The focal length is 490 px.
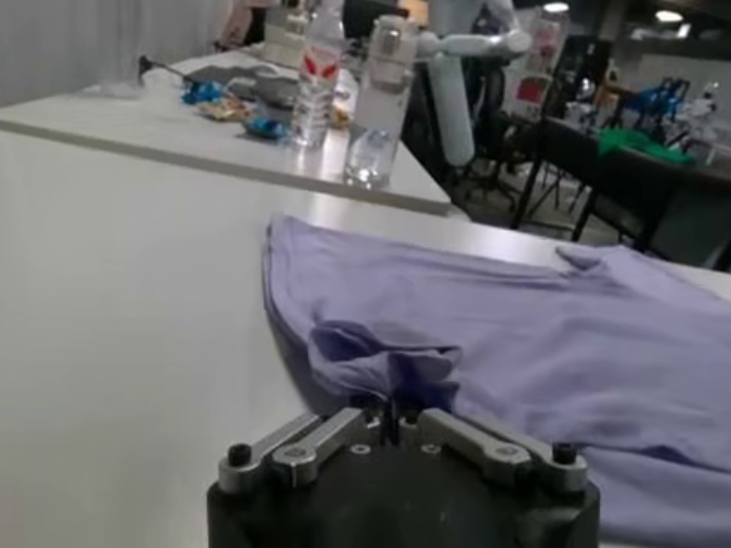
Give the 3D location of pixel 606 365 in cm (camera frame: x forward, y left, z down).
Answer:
(34.3, -16.8, 6.4)

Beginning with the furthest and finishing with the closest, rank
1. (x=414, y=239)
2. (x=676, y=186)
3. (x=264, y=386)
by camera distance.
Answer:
(x=676, y=186), (x=414, y=239), (x=264, y=386)

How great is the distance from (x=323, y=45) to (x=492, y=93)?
3.289 m

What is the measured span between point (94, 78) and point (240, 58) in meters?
1.025

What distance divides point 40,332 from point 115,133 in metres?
0.443

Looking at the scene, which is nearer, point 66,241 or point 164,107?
point 66,241

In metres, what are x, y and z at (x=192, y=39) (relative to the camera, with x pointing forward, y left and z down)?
(4.035, 1.429, -1.933)

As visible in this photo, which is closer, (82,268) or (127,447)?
(127,447)

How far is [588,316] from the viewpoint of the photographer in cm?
40.5

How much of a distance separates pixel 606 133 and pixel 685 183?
25.33 inches

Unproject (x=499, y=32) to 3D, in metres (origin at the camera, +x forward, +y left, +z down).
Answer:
(1.956, -0.529, -0.955)

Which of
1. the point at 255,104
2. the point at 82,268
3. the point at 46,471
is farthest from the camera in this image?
the point at 255,104

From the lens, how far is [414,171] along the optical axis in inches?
31.32

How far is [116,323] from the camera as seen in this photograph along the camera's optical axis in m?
0.281

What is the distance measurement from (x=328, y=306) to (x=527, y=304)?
0.595ft

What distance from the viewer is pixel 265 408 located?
24.8 centimetres

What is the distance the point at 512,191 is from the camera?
4.065 meters

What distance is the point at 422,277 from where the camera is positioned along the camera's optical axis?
0.426m

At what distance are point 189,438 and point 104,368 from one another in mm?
65

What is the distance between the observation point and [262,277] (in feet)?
1.209

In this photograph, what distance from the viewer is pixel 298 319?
0.315 m

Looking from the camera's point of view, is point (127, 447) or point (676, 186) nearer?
point (127, 447)

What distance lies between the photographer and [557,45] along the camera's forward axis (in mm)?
4916
